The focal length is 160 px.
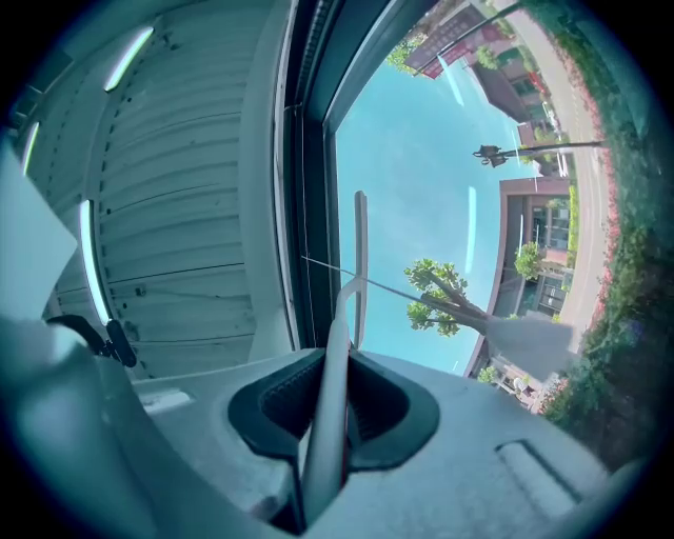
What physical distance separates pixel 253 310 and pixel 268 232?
0.776 m

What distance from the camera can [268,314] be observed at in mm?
971

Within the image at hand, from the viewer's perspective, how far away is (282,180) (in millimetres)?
356

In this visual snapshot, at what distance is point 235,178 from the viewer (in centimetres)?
108.5

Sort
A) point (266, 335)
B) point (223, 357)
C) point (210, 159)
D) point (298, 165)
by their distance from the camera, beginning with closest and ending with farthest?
point (298, 165) < point (266, 335) < point (210, 159) < point (223, 357)

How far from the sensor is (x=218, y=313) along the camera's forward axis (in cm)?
125.3

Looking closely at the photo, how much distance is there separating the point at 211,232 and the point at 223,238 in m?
0.127

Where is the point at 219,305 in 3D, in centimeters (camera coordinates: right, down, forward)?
(-107.3, 32.4, 124.6)

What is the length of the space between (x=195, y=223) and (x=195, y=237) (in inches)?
4.56

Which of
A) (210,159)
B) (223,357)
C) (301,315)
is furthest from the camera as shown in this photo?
(223,357)

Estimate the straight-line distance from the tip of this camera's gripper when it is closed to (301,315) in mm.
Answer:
333

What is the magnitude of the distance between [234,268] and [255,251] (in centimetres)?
35.2

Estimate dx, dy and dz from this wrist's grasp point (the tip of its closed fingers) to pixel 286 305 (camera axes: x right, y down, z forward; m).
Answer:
(-0.190, 0.086, 0.494)

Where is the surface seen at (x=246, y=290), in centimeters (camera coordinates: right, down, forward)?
(-80.2, 17.5, 130.2)

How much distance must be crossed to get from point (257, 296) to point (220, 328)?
615 mm

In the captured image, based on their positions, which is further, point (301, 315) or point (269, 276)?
point (269, 276)

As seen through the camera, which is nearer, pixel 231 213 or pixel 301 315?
pixel 301 315

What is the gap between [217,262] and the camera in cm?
117.8

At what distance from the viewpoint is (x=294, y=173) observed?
33.4cm

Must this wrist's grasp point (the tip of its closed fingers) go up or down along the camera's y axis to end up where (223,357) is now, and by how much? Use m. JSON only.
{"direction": "down", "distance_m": 0.855}

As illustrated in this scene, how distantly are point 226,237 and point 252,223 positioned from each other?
1.141ft

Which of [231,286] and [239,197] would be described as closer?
[239,197]

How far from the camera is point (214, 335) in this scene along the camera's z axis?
1.271 meters

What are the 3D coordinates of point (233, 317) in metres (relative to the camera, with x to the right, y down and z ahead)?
(-0.972, 0.440, 1.307)

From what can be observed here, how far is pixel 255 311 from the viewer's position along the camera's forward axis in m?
1.224

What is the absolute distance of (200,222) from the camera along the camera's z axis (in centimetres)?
107.0
